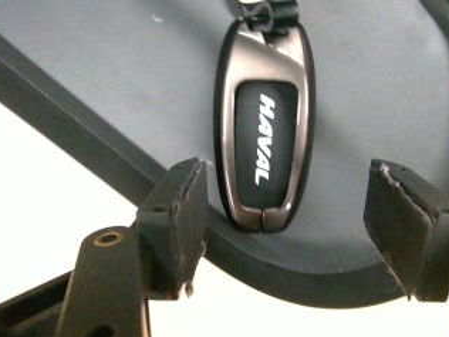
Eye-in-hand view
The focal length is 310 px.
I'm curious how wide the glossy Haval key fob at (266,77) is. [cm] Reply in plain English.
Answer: Something like 3.9 cm.
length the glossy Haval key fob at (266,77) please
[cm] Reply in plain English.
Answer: Maybe 8.0 cm.
